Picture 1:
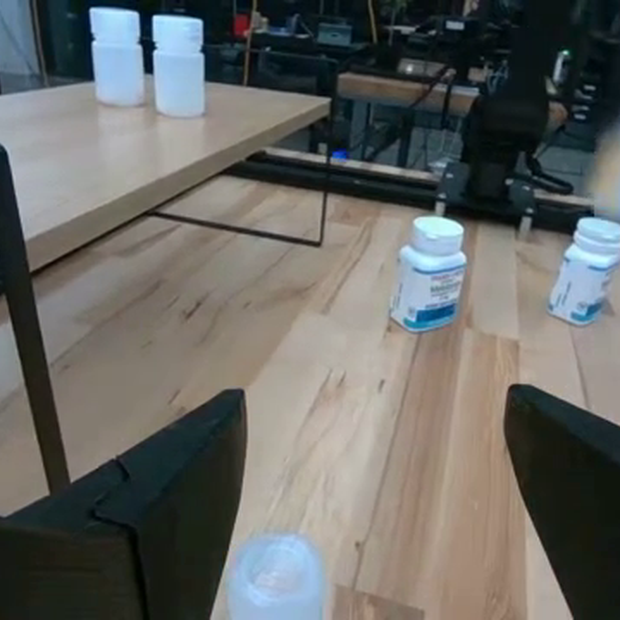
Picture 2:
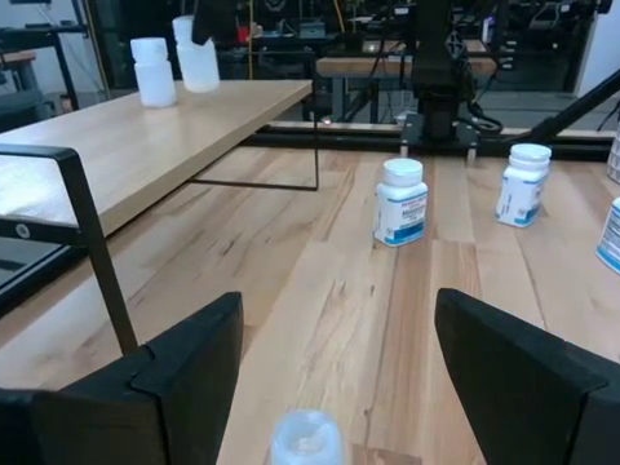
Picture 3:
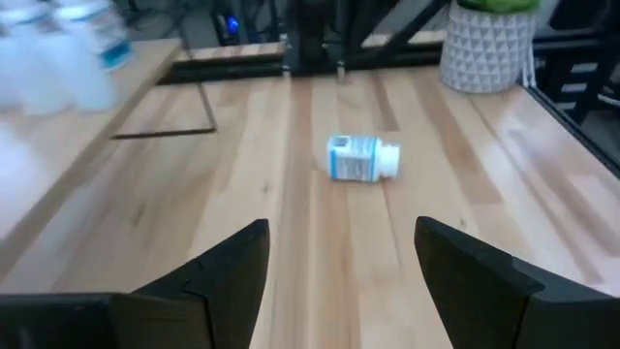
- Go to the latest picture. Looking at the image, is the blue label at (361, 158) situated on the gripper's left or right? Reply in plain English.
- With the gripper as reference, the blue label at (361, 158) sits to the right.
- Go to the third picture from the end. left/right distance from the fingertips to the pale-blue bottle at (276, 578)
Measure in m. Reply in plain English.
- Lining my fingers up with the pale-blue bottle at (276, 578) takes a sideways move of 0.026m to the left.
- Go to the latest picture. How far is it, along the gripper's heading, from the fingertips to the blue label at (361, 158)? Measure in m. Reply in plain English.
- The approach depth from the fingertips to the blue label at (361, 158) is about 0.255m.
